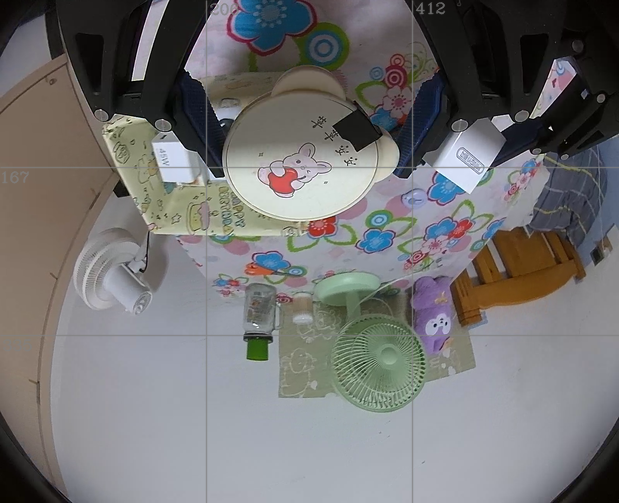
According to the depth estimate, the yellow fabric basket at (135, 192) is 19.9 cm from the camera.
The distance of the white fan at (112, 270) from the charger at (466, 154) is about 82.1 cm.
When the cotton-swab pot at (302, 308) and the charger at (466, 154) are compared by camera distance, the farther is the cotton-swab pot.
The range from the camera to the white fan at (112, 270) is 52.9 cm.
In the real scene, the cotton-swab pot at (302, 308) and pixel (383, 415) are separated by 37.9 cm, point to point.
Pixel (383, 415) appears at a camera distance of 48.4 cm.
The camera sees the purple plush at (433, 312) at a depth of 55.3 cm.
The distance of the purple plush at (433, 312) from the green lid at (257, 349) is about 45.5 cm.
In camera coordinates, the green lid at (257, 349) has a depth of 48.6 cm.
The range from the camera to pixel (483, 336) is 57.9 cm.
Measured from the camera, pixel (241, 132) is 8.7 cm away.
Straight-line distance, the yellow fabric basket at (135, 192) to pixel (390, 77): 30.2 cm.
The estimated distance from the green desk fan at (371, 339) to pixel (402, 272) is 21.7 cm.
